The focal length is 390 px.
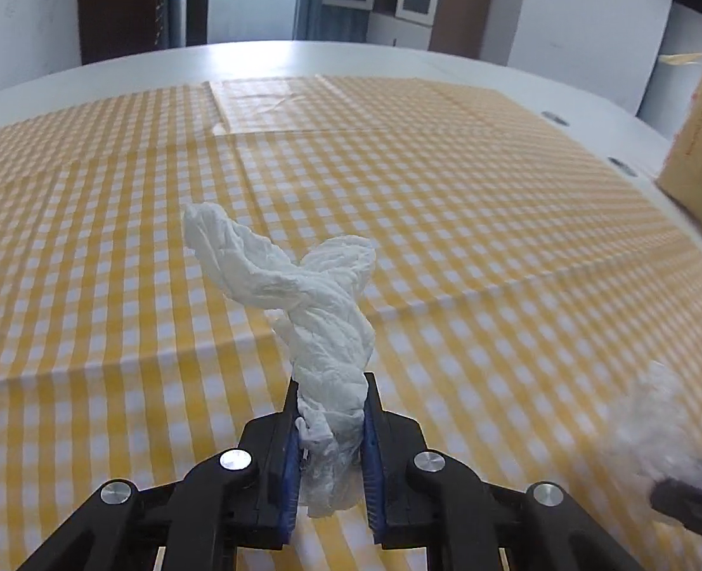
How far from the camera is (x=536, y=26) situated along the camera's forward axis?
173.4 centimetres

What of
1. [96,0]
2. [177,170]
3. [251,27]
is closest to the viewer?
[177,170]

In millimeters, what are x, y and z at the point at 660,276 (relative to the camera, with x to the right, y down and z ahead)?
(333, -12, 323)

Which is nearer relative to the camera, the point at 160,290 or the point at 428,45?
the point at 160,290

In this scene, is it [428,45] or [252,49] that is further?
[428,45]

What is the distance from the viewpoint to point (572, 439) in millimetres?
182

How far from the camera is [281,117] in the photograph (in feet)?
1.407

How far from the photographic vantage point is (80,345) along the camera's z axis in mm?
179

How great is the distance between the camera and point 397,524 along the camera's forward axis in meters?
0.061

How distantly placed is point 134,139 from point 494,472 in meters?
0.443

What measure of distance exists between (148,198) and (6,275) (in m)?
0.134

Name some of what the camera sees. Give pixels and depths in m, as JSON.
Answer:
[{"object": "table", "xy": [588, 127], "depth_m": 0.700}, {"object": "tablecloth", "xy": [71, 287], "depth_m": 0.207}, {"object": "twisted white tissue", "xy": [318, 311], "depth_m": 0.108}]

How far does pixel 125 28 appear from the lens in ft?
4.827

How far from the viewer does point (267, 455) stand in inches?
3.08

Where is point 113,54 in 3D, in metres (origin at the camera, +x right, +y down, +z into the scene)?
(-1.236, -1.243, 1.525)

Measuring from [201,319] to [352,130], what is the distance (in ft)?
1.001

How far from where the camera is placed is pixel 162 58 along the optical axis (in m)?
0.648

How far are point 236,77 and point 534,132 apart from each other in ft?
1.595
